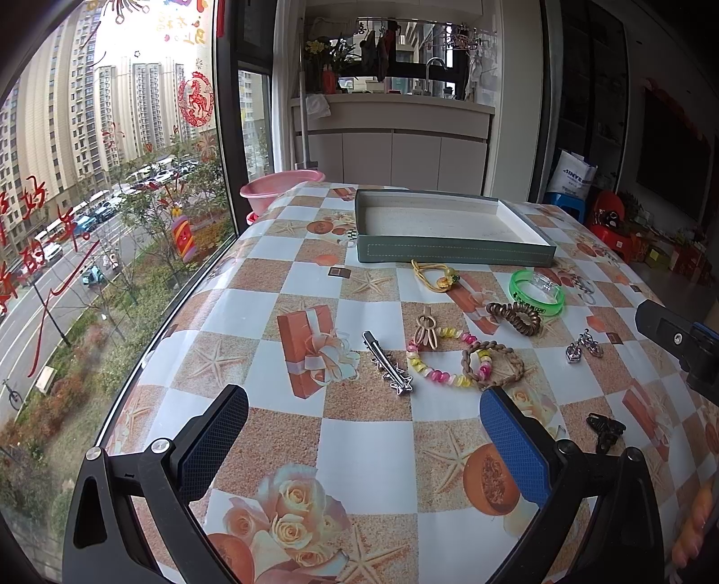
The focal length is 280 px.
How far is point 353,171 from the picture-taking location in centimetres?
152.6

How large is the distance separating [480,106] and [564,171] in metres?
0.67

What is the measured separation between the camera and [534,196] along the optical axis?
1.37 m

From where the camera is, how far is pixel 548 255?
330 mm

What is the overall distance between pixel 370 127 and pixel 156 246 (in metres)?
1.26

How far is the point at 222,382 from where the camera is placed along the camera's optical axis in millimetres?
190

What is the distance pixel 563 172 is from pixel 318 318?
186.1cm

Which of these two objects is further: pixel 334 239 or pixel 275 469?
pixel 334 239

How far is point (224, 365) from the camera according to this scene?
202mm

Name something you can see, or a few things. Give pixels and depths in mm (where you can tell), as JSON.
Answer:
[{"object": "shallow grey-green tray", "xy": [454, 253], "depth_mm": 331}, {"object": "green bangle", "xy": [538, 292]}, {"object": "patterned oilcloth", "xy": [367, 453], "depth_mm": 159}, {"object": "pastel bead bracelet", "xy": [434, 358]}, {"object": "pink basin", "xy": [281, 190]}, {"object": "brown coil hair tie", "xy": [514, 316]}]

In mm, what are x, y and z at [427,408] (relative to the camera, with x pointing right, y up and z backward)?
(46, -72, -186)

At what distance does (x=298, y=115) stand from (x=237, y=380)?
1.62 meters

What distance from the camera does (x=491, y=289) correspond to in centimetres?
29.7

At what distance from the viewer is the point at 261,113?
1.28m

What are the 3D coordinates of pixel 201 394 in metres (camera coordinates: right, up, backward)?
(-0.122, -0.066, -0.177)

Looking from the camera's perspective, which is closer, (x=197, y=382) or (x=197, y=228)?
(x=197, y=382)

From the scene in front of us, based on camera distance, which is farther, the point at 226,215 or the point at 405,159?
the point at 405,159

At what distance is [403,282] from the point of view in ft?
1.01
